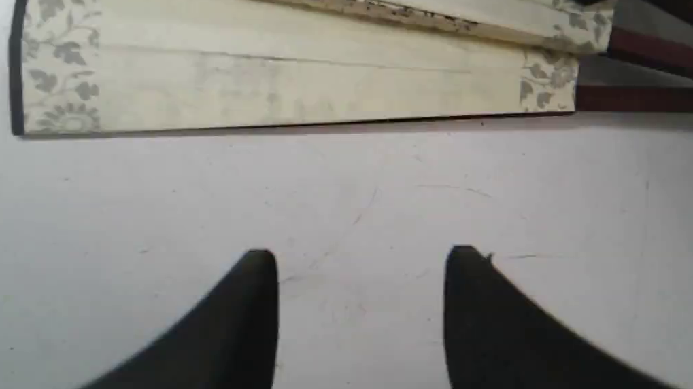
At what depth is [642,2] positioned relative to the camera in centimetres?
24.5

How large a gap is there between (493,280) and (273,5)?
0.15 metres

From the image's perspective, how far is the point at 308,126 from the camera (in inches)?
8.68

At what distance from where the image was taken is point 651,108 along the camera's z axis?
252 millimetres

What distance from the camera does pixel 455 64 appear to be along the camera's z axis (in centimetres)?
23.2

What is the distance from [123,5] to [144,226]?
0.243 ft

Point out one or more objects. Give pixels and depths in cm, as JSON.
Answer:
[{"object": "leaf", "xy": [293, 87], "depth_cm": 21.8}]

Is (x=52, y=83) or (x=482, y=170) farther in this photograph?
(x=482, y=170)

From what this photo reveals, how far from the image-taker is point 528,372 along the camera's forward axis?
7.5 centimetres

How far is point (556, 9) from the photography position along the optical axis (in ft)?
0.76

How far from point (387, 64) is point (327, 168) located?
45 millimetres

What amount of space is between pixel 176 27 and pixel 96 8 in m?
0.03

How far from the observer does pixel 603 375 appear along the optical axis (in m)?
0.07

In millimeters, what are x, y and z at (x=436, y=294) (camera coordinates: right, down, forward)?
(34, 38, 237)

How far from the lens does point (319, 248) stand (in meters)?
0.23

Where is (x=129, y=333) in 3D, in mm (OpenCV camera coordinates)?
(-72, 46, 211)

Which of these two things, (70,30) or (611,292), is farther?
(611,292)

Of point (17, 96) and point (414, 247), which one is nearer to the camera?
point (17, 96)
